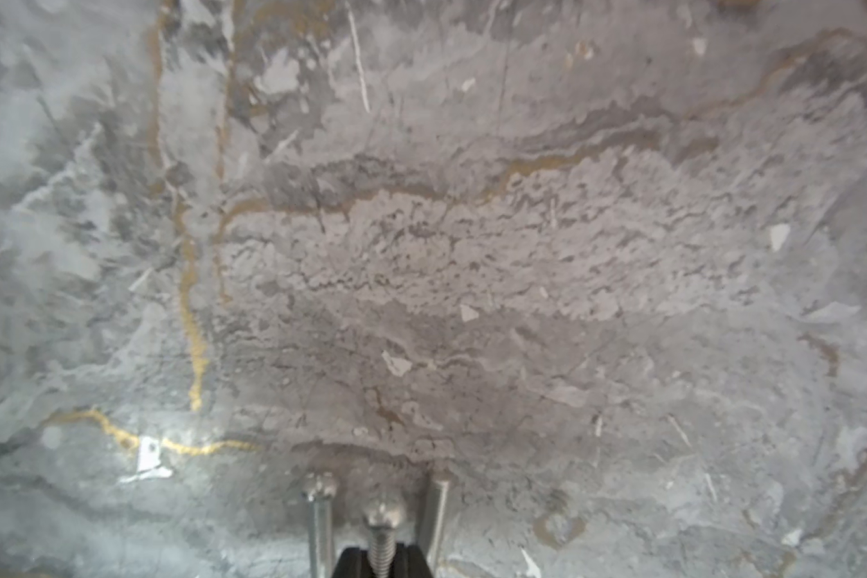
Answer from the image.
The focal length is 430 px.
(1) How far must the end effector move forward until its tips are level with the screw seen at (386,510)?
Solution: 1.3 cm
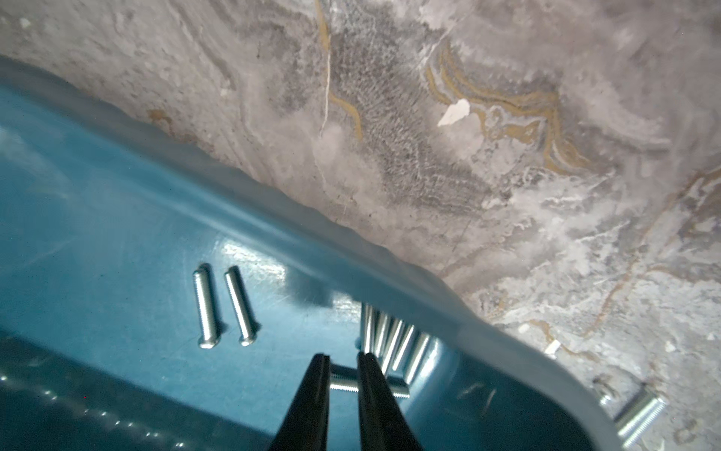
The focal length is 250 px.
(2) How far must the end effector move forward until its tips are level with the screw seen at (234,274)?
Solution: 2.8 cm
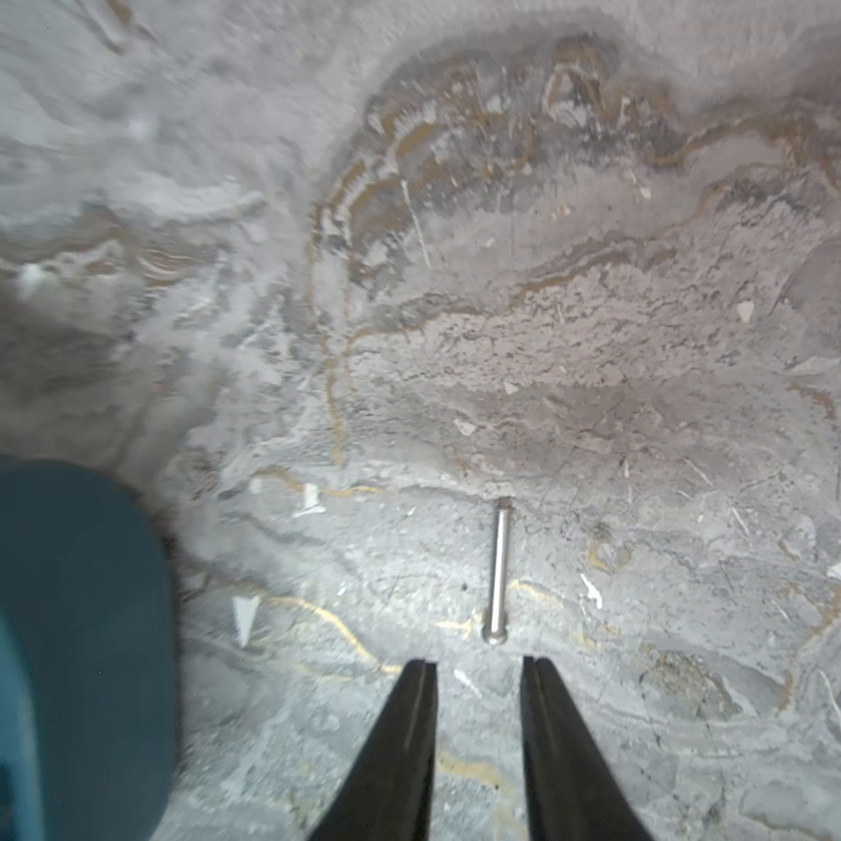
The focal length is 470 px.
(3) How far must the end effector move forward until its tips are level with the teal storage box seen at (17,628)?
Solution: 1.0 cm
